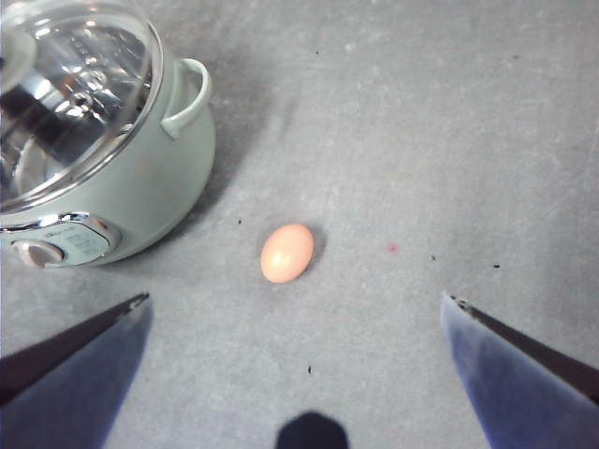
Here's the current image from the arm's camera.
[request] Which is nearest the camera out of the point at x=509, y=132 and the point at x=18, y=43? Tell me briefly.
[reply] The point at x=18, y=43, it seems.
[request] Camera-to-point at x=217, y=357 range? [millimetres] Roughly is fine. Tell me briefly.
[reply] Roughly 382 millimetres.
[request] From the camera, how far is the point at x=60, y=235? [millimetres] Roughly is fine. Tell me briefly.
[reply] Depth: 348 millimetres.
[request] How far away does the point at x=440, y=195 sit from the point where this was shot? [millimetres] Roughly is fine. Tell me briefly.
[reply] That's 407 millimetres.
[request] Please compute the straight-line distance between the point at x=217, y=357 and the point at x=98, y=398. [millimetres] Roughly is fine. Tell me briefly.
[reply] They're about 301 millimetres apart.
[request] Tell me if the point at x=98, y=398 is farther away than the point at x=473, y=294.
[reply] No
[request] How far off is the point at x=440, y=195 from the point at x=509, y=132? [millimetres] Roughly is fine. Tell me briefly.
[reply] Close to 97 millimetres.
